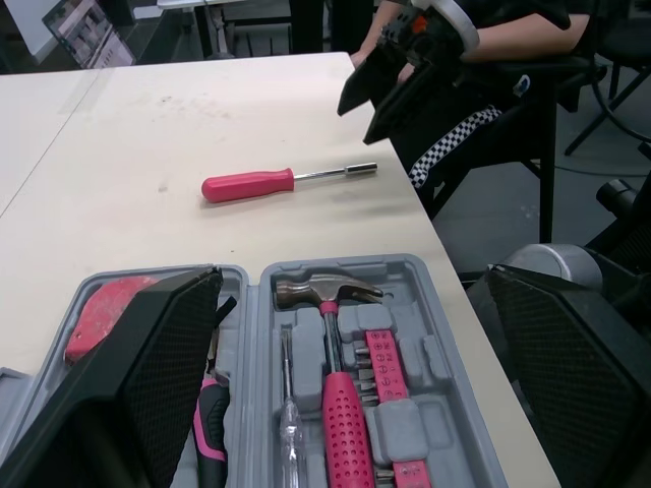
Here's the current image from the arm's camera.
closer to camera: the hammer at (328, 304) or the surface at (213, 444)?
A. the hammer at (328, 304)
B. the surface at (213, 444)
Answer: B. the surface at (213, 444)
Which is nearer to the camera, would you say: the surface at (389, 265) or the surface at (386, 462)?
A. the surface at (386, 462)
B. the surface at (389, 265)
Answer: A. the surface at (386, 462)
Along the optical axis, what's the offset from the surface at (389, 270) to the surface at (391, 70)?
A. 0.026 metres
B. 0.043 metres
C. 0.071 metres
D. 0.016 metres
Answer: C. 0.071 metres
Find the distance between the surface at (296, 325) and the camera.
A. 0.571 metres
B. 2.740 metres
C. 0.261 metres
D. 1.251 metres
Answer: C. 0.261 metres
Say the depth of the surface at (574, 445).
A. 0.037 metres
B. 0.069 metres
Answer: B. 0.069 metres
